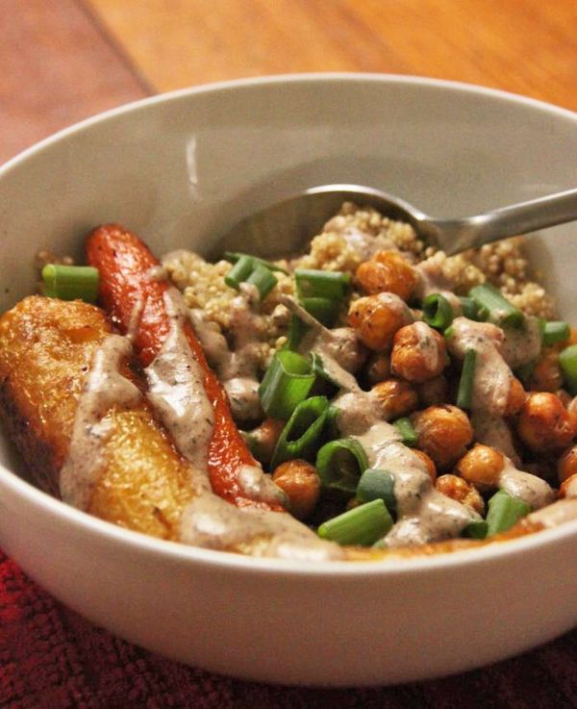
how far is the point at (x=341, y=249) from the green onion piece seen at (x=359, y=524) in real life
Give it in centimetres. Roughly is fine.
Around 8 centimetres.

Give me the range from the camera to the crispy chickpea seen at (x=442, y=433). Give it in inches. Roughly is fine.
It's about 11 inches away.

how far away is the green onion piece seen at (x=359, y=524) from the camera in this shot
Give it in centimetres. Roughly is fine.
About 25 centimetres.

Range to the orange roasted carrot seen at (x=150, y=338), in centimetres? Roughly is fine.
Roughly 28 centimetres.

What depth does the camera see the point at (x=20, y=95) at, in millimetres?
384 millimetres from the camera.

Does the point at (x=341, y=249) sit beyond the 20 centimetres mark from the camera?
Yes

